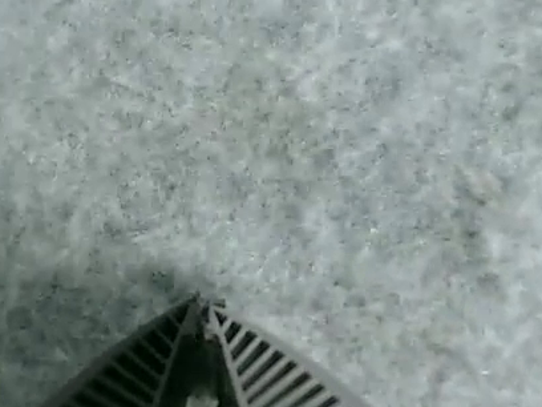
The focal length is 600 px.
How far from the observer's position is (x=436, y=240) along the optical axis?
0.133 metres

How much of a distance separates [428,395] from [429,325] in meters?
0.015

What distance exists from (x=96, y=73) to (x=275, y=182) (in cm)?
4.9

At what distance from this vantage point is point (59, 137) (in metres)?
0.137

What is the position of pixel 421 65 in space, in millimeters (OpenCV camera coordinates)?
(34, -31, 138)

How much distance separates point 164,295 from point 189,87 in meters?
0.048

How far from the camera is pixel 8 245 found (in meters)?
0.134

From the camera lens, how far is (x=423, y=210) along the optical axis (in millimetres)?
134

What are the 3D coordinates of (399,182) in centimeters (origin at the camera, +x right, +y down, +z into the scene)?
(2.8, -0.5, 13.5)

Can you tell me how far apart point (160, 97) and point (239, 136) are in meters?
0.021

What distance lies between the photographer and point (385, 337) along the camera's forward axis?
0.131 m

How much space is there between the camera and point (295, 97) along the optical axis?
5.41 inches

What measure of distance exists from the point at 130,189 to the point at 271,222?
0.109ft

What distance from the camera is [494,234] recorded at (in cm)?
13.3

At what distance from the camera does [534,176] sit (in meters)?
0.134

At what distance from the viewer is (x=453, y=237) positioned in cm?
13.3

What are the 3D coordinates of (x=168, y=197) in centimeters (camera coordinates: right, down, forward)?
(-2.3, -0.1, 13.5)

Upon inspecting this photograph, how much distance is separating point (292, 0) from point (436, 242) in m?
0.064
